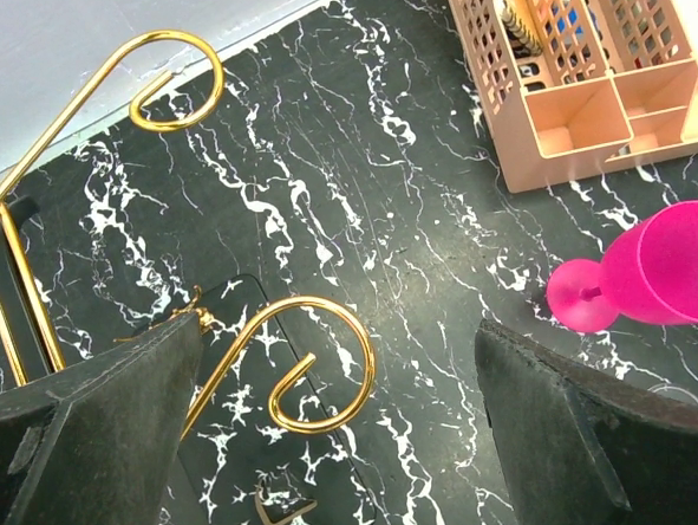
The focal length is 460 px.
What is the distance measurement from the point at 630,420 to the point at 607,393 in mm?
16

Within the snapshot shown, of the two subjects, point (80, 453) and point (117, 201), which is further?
point (117, 201)

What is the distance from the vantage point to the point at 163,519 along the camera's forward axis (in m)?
0.427

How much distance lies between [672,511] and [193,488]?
43.7 cm

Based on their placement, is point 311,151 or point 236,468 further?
point 311,151

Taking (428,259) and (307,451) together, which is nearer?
(307,451)

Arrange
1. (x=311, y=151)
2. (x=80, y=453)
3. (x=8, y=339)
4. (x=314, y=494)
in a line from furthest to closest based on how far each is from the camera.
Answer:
(x=311, y=151) → (x=314, y=494) → (x=8, y=339) → (x=80, y=453)

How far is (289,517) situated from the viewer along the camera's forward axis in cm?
40.9

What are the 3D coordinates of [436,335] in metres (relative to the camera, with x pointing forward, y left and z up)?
(0.459, -0.086, -0.072)

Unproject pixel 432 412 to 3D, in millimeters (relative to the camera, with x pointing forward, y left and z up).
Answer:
(444, -81, -144)

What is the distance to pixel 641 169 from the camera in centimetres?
49.2

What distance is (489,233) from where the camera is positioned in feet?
1.573

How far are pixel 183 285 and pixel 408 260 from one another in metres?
0.231

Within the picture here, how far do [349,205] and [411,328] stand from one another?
0.466 ft

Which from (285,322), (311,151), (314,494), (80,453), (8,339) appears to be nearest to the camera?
(80,453)

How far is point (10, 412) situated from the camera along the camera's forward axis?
2.79 inches

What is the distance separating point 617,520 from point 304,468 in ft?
1.260

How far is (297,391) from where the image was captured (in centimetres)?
43.0

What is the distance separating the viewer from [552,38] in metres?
0.494

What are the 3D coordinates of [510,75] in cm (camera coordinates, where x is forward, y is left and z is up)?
(43.1, -15.0, 17.3)

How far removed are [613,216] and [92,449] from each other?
51.8 centimetres

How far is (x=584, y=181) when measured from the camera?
0.490m

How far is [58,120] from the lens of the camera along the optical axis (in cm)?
20.9
